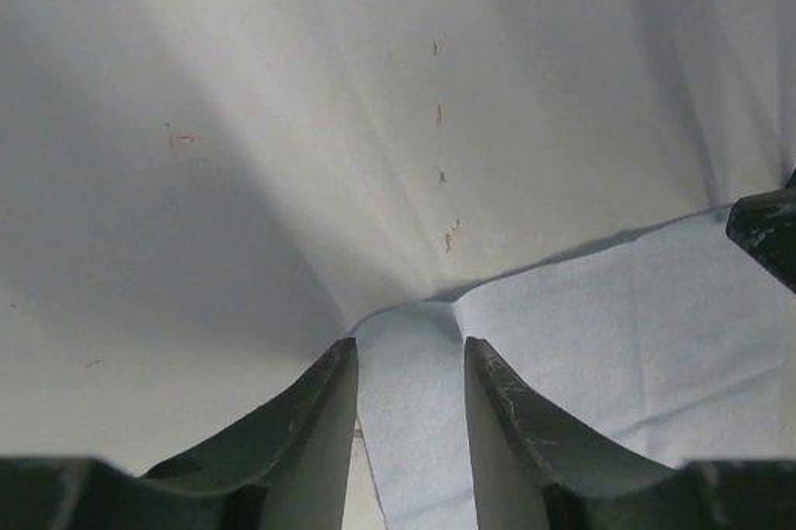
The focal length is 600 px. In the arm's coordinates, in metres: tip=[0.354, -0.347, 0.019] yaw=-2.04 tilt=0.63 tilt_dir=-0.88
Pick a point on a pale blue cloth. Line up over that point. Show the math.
Pale blue cloth: pixel (640, 325)
Spot straight below the gripper: (400, 330)
Gap right in the image ≈ 0.073 m
Gap up in the image ≈ -0.008 m
Image right, in the arm's axes = (cos(yaw), sin(yaw)) = (cos(-2.04), sin(-2.04)) = (-0.452, -0.892)
Image up, in the arm's axes = (-sin(yaw), cos(yaw)) = (0.892, -0.452)
Move = gap right · image right + gap up · image up = 0.073 · (-0.452, -0.892) + (-0.008) · (0.892, -0.452) = (-0.040, -0.061) m
New position = tip + move = (0.354, -0.347) + (-0.040, -0.061) = (0.314, -0.408) m
Distance to move = √((-0.040)² + (-0.061)²) = 0.073 m
Already lined up (within 0.02 m)? 0.073 ≥ 0.02, so no
